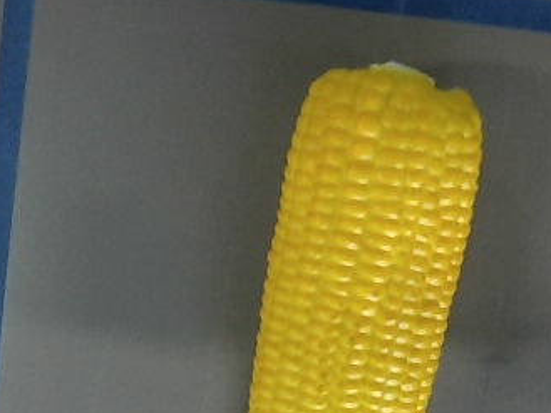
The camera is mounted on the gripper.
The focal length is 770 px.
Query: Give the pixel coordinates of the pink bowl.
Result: This photo doesn't show any pink bowl.
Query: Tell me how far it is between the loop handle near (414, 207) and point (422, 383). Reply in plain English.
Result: This photo doesn't show any loop handle.
